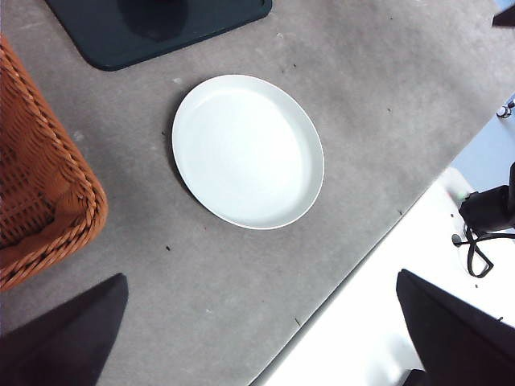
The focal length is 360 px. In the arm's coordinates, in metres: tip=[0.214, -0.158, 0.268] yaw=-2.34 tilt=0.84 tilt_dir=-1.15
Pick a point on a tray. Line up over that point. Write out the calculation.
Tray: at (105, 32)
Spot straight below the gripper: (162, 325)
Error right in the image ≈ -0.094 m
Error up in the image ≈ 0.287 m
Image right, in the arm's axes = (cos(yaw), sin(yaw)) = (cos(-2.34), sin(-2.34)) = (-0.696, -0.718)
Image up, in the arm's axes = (-sin(yaw), cos(yaw)) = (0.718, -0.696)
Move = error right × image right + error up × image up = -0.094 × (-0.696, -0.718) + 0.287 × (0.718, -0.696) = (0.271, -0.132) m
Target = tip + move = (0.214, -0.158) + (0.271, -0.132) = (0.485, -0.290) m
Distance to move = √(0.271² + (-0.132)²) = 0.301 m
Lined up already (within 0.02 m)? 0.301 ≥ 0.02, so no
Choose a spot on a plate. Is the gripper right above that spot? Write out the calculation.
Plate: at (247, 150)
Spot straight below the gripper: (162, 325)
Error right in the image ≈ 0.074 m
Error up in the image ≈ 0.191 m
Image right, in the arm's axes = (cos(yaw), sin(yaw)) = (cos(-2.34), sin(-2.34)) = (-0.696, -0.718)
Image up, in the arm's axes = (-sin(yaw), cos(yaw)) = (0.718, -0.696)
Move = error right × image right + error up × image up = 0.074 × (-0.696, -0.718) + 0.191 × (0.718, -0.696) = (0.086, -0.186) m
Target = tip + move = (0.214, -0.158) + (0.086, -0.186) = (0.300, -0.344) m
Distance to move = √(0.086² + (-0.186)²) = 0.205 m
Lined up (within 0.02 m)? 0.205 ≥ 0.02, so no
